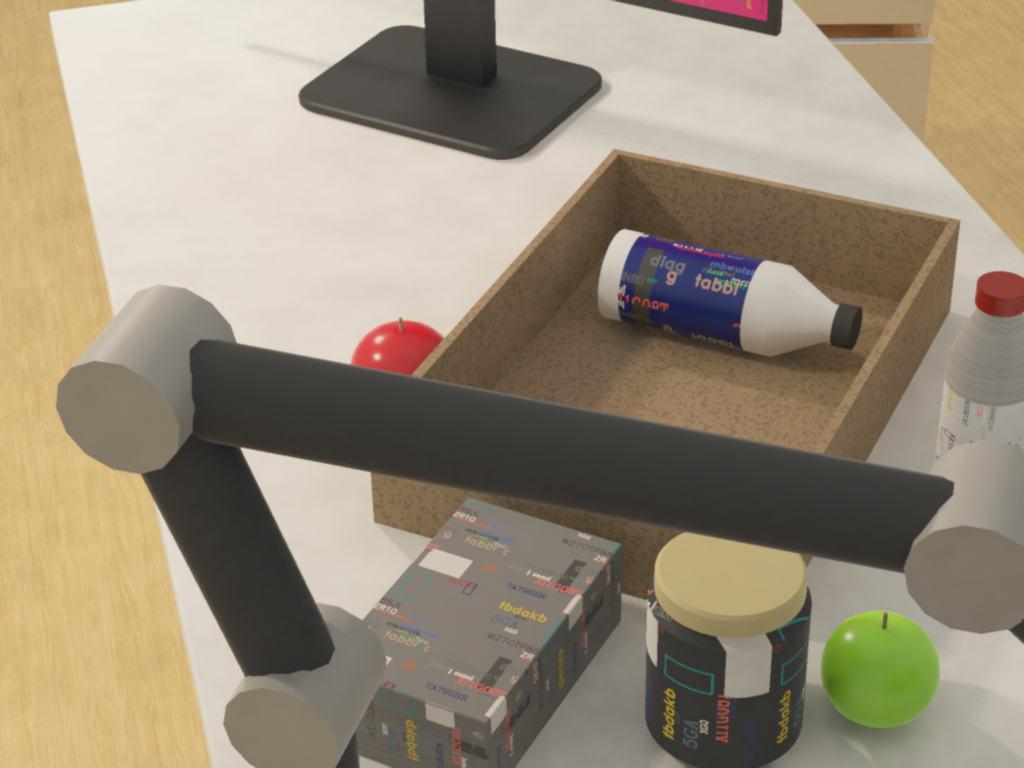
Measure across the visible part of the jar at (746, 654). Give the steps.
Actual size ≈ 8.4 cm
Edges: (646, 646), (807, 659)
Size in the image = √((807 - 646)² + (659 - 646)²) = 162 px
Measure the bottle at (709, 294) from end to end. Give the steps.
Actual size ≈ 18.1 cm
Edges: (601, 270), (859, 329)
Size in the image = √((859 - 601)² + (329 - 270)²) = 265 px
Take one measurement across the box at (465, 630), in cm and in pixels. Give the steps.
Actual size ≈ 11.3 cm
Edges: (396, 581), (561, 700)
Size in the image = √((561 - 396)² + (700 - 581)²) = 203 px
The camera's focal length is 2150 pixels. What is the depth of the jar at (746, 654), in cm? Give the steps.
Distance = focal length × actual size / size in the image = 2150 × 8.4 / 162 = 111.5 cm
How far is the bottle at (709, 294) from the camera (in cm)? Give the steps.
Distance = focal length × actual size / size in the image = 2150 × 18.1 / 265 = 146.8 cm
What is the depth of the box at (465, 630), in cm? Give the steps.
Distance = focal length × actual size / size in the image = 2150 × 11.3 / 203 = 119.7 cm
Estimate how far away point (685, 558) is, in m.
1.131
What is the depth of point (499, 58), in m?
1.852
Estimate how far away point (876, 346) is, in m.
1.357
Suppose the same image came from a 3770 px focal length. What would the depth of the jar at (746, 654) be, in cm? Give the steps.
Distance = focal length × actual size / size in the image = 3770 × 8.4 / 162 = 195.5 cm
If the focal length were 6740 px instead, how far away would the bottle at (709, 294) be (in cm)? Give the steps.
Distance = focal length × actual size / size in the image = 6740 × 18.1 / 265 = 460.4 cm
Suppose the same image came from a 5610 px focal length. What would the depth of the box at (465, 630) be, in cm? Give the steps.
Distance = focal length × actual size / size in the image = 5610 × 11.3 / 203 = 312.3 cm
